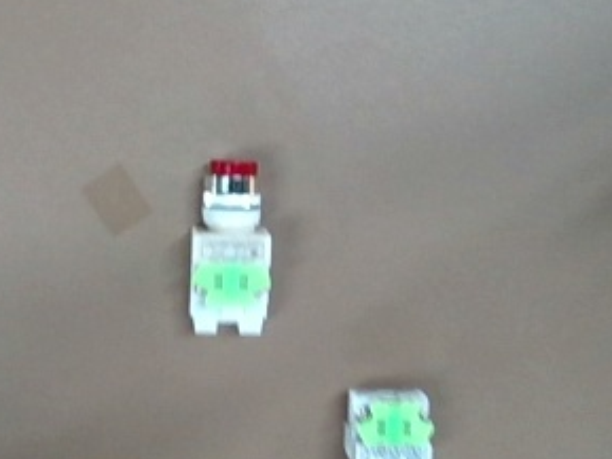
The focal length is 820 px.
Q: From this vantage point, how far off is the spot at [437, 98], in cm?
A: Around 41.6 centimeters
Q: Report the point-to-point distance between the spot at [602, 22] and the spot at [496, 125]. (in cm)
A: Around 7.3 centimeters
Q: Does the gap between the lens and the spot at [602, 22] exceed 86 centimeters? True or false?
A: False
Q: How far does the camera sit from the spot at [73, 89], in cm?
A: Around 38.5 centimeters
Q: distance camera the spot at [28, 345]
(in cm)
A: Around 39.7 centimeters
Q: Report the depth value at the spot at [34, 115]. (in cm)
A: Around 38.3 centimeters
